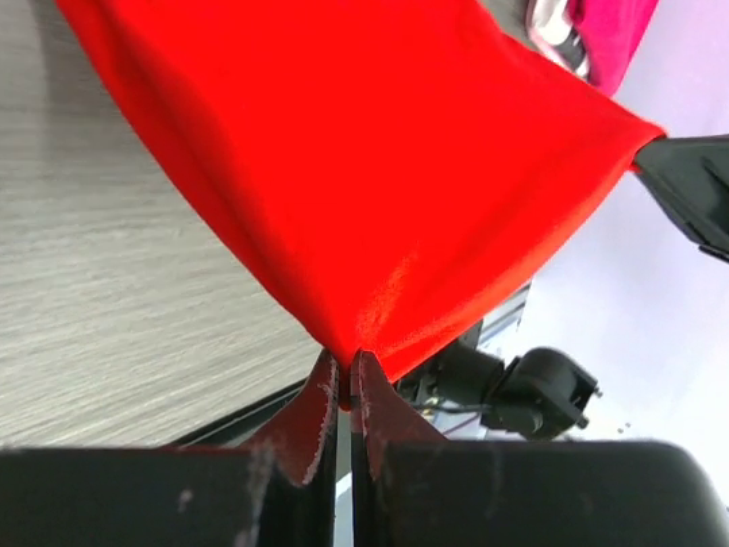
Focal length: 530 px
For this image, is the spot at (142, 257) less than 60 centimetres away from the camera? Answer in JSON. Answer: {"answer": true}
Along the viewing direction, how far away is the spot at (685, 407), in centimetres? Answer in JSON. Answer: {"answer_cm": 72.1}
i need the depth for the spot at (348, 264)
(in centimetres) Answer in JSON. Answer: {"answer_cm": 17.1}
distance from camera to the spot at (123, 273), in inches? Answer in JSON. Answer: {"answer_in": 8.7}
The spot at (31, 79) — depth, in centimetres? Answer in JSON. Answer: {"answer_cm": 17.2}
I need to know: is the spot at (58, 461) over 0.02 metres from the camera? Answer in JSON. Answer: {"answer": true}
